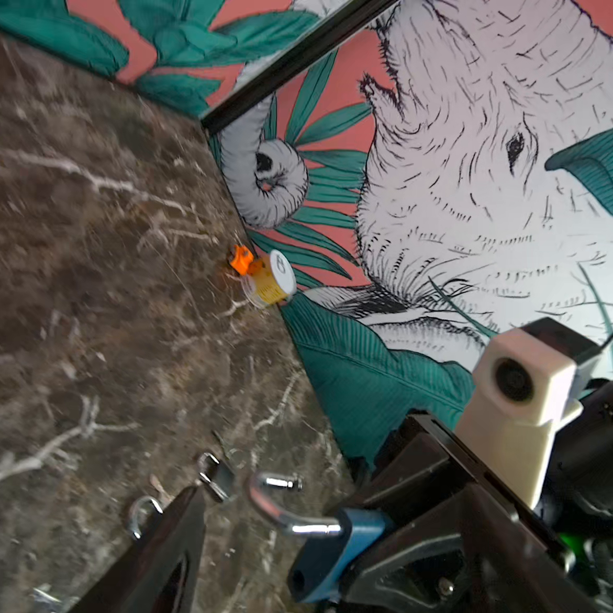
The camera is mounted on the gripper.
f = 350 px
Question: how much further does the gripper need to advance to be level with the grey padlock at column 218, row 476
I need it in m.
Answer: 0.203 metres

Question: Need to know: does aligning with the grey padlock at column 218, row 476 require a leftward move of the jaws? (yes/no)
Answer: yes

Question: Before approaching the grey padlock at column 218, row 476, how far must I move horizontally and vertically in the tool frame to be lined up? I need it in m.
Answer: left: 0.116 metres, then down: 0.241 metres

